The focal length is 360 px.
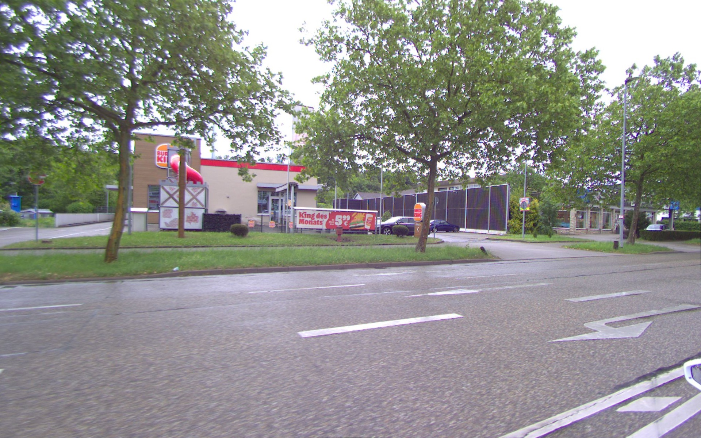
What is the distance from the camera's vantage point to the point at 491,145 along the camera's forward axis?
1776 cm

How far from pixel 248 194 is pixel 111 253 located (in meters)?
18.9

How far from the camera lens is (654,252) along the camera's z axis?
1986cm

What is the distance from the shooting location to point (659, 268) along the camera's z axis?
41.9ft

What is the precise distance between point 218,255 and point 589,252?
749 inches

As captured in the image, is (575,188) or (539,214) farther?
(539,214)

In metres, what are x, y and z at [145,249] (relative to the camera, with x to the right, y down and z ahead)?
(-7.44, 0.97, 12.88)

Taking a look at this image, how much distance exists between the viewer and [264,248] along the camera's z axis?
1323cm

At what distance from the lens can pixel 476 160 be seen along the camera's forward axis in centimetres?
1949

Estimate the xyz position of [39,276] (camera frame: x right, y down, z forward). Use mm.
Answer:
(-7900, 1331, 9045)

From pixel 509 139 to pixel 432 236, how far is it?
9492mm

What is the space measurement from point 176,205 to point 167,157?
382cm

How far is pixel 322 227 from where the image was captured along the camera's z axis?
21.7 meters

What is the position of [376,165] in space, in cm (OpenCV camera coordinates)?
(118, -277, 1845)

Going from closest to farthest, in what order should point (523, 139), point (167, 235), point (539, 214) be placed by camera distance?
point (523, 139), point (167, 235), point (539, 214)

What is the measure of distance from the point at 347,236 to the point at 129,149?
1198 cm

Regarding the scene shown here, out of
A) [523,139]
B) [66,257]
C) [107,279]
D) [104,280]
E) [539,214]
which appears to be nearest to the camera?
[104,280]

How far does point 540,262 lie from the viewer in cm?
1402

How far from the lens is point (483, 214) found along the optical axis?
127 feet

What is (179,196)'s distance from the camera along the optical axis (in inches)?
677

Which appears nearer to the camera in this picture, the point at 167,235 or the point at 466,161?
the point at 167,235

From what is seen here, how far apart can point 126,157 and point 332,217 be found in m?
12.3

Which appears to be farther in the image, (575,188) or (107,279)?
(575,188)
